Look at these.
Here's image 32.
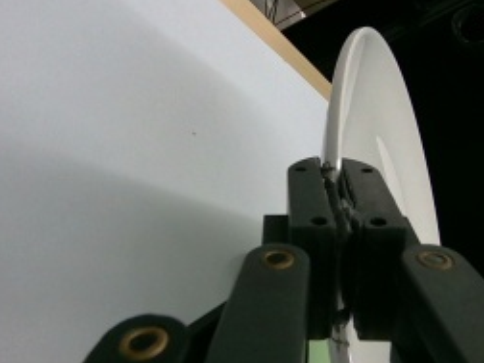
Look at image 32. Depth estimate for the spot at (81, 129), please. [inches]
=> 8.0 in from the camera.
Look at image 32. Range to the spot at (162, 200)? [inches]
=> Approximately 9.0 in.
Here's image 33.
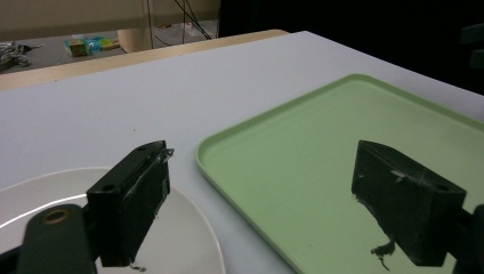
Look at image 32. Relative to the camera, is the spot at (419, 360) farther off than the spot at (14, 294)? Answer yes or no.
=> no
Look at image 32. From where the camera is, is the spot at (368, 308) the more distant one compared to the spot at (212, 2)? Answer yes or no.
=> no
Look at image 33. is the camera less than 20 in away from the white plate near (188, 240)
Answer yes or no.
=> yes
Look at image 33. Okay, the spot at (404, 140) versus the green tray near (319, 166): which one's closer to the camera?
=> The green tray near (319, 166), by the look of it.
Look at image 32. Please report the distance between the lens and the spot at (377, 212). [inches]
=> Roughly 3.4 in from the viewpoint.
